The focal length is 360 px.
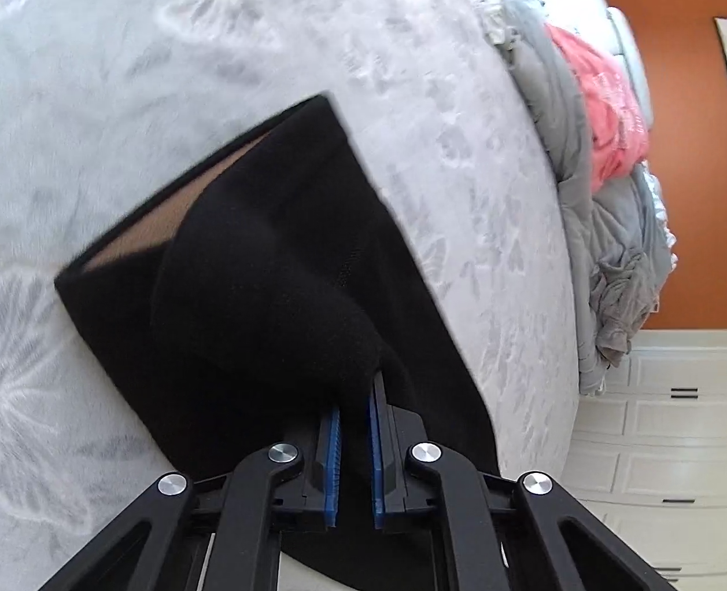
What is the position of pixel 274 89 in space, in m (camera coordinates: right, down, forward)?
(-0.054, -0.126, 0.188)

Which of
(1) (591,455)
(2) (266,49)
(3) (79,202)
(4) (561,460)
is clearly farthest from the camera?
(1) (591,455)

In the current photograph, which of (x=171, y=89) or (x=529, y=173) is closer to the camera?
(x=171, y=89)

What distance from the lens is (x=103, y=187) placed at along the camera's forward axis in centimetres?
12.1

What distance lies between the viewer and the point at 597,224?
1.139m

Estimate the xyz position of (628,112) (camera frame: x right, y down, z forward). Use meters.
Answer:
(0.942, -0.647, 0.885)

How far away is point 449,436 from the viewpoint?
31.0 cm

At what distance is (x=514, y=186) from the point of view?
55.6cm

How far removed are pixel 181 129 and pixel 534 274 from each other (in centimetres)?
64.5

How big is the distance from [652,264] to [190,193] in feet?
6.514

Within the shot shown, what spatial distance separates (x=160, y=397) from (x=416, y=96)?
332mm

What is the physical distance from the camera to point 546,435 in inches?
32.52

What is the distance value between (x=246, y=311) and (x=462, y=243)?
321 millimetres

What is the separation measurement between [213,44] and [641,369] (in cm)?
273.2

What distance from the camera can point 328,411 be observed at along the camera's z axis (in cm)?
9.5

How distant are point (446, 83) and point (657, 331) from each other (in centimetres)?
256.4

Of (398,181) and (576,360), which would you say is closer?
(398,181)

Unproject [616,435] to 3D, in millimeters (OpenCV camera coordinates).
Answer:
(1549, 850, 1664)

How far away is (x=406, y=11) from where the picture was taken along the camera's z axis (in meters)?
0.313

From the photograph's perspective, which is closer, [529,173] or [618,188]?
[529,173]

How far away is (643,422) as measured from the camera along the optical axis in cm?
160.4

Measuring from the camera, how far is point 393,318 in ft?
0.817

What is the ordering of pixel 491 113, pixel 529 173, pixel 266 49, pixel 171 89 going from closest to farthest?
pixel 171 89 → pixel 266 49 → pixel 491 113 → pixel 529 173
